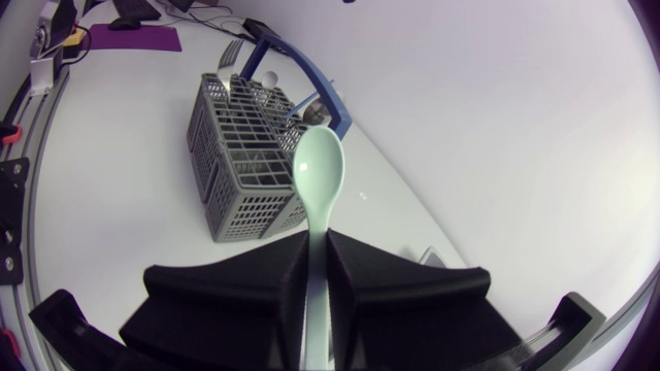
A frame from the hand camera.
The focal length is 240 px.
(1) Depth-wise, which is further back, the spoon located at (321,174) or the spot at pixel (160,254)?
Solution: the spot at pixel (160,254)
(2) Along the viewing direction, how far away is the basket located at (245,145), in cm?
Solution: 25.1cm
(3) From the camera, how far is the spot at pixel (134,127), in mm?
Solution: 296mm
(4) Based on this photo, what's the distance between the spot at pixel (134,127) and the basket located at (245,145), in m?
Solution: 0.238m
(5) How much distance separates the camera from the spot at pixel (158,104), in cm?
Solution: 36.1cm
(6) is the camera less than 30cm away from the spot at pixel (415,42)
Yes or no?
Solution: no
